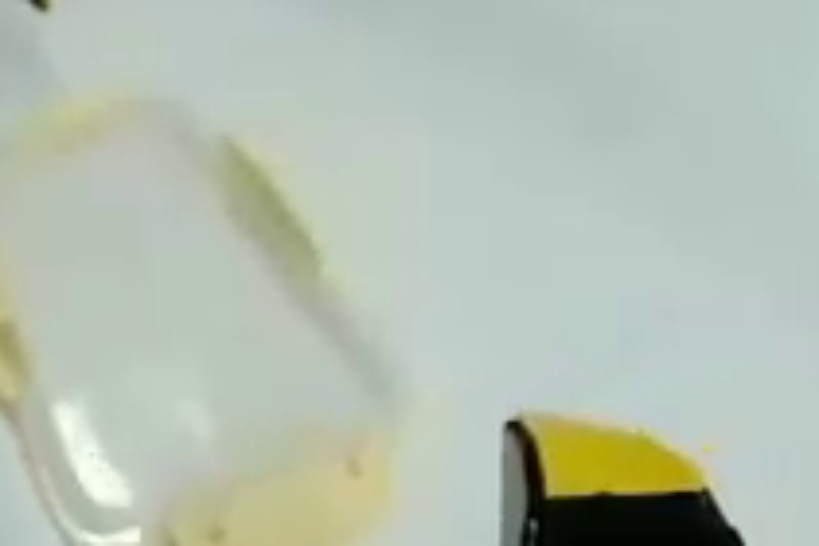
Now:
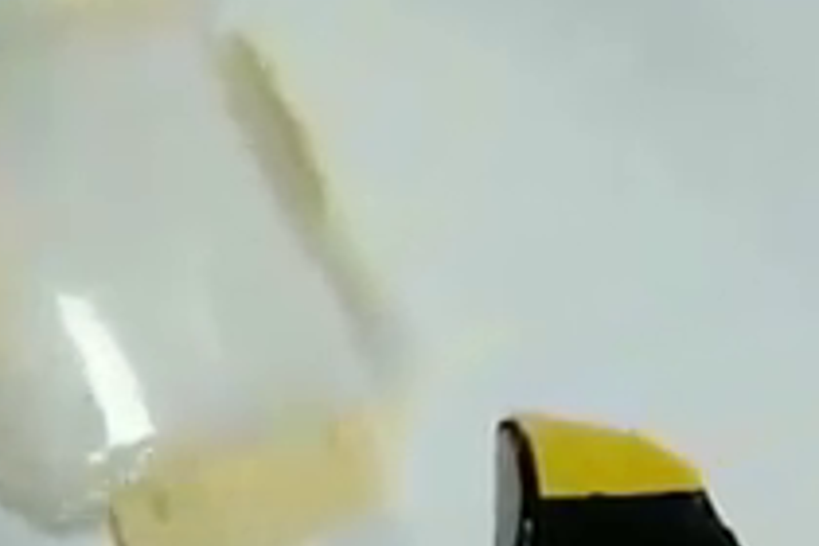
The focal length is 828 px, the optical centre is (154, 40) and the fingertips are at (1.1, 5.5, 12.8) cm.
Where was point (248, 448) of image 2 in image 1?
[274, 481]
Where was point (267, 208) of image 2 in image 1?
[265, 280]
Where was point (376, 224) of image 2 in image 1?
[366, 285]
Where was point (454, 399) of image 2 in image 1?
[450, 426]
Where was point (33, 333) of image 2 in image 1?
[66, 400]
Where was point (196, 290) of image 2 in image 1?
[211, 355]
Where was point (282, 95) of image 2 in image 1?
[271, 184]
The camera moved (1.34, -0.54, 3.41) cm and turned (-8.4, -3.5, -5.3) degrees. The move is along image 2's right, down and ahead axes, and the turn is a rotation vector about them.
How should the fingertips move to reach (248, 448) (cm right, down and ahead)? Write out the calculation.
Same point in image 1: (274, 481)
Lens distortion: too large to triangulate
Depth ≈ 18.2 cm
Right of the camera ≈ 2.3 cm
Down from the camera ≈ 9.9 cm
Offset = (right, down, depth) - fingertips = (2.3, 9.9, 18.2) - (1.1, 5.5, 12.8) = (1.2, 4.4, 5.4) cm
Is that point where the fingertips would close? no
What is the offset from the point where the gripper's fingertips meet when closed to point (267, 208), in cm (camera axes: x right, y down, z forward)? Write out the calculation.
Same point in image 1: (265, 280)
Lens distortion: too large to triangulate
Depth ≈ 23.7 cm
Right of the camera = (x - centre x) * depth / focal length = (267 - 154) * 23.7 / 828 = 3.2 cm
Down from the camera = (y - centre y) * depth / focal length = (208 - 40) * 23.7 / 828 = 4.8 cm
Offset = (right, down, depth) - fingertips = (3.2, 4.8, 23.7) - (1.1, 5.5, 12.8) = (2.1, -0.7, 10.9) cm
Is that point where the fingertips would close? no
